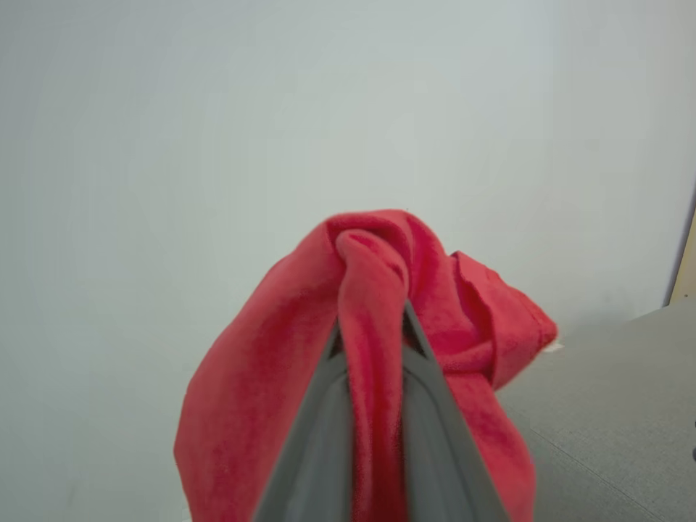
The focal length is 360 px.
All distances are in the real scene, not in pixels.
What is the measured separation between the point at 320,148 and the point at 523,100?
498mm

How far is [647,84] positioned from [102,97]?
52.10 inches

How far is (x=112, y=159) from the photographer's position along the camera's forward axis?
478 mm

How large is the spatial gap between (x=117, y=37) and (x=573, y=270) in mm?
1166

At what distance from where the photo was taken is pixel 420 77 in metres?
0.646

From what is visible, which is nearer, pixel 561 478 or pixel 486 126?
pixel 561 478

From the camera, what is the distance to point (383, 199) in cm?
67.6

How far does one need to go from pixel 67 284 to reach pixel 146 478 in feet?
1.183

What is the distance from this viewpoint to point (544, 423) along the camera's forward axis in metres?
0.509

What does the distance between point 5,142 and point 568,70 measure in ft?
3.435

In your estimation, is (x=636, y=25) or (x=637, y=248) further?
(x=637, y=248)

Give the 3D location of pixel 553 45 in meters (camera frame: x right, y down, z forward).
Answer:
(0.457, -0.482, 0.764)

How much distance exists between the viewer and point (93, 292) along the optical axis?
1.644 ft

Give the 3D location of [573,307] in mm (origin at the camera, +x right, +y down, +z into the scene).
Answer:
(726, 150, 1082)

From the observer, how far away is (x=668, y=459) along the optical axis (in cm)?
40.7

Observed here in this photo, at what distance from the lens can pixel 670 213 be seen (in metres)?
1.244

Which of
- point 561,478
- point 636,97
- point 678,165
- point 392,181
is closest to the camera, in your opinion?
point 561,478

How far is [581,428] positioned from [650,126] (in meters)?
1.051

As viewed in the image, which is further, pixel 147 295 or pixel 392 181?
pixel 392 181

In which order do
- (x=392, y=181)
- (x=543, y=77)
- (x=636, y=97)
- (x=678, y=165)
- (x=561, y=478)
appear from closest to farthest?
(x=561, y=478)
(x=392, y=181)
(x=543, y=77)
(x=636, y=97)
(x=678, y=165)

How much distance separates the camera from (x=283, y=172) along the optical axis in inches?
22.86

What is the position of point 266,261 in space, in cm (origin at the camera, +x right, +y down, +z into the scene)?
(-13.6, 0.1, 60.2)

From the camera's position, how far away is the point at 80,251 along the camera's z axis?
1.591 feet
